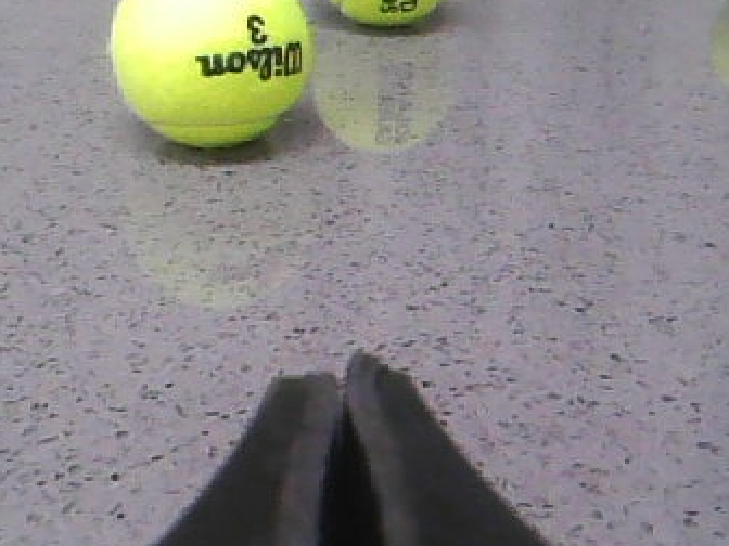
Q1. How far away does the spot at pixel (x=224, y=146) sit from the point where this was shot? Roughly is fine. Don't use digits.
A1. Thirty-seven centimetres

Q2. In this picture, how far from the camera is the spot at pixel (x=196, y=261)? Roughly is fine. Don't use digits.
A2. Thirty centimetres

Q3. Between the spot at pixel (x=11, y=510) and the spot at pixel (x=124, y=241), which is further from where the shot was taken?
A3. The spot at pixel (x=124, y=241)

Q4. Find which of the spot at pixel (x=504, y=395) and the spot at pixel (x=218, y=486) lies farther from the camera.
A4. The spot at pixel (x=504, y=395)

Q5. How far from the camera would you say the spot at pixel (x=176, y=198) is? Roughly is fine. Don't use digits.
A5. Thirty-four centimetres

